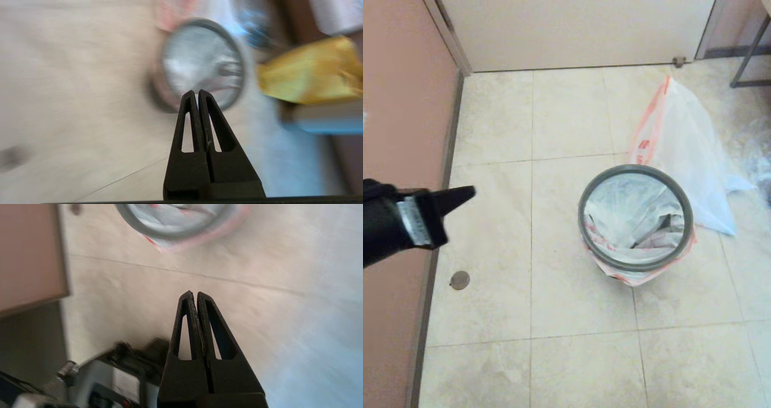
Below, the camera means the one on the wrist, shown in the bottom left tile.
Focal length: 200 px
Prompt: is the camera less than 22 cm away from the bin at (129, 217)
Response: No

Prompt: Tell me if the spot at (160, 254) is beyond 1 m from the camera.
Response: No

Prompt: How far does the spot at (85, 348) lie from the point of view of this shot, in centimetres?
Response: 100.5 cm

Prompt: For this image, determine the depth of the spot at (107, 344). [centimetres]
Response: 92.3 cm

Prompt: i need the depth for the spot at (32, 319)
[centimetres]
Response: 84.6 cm

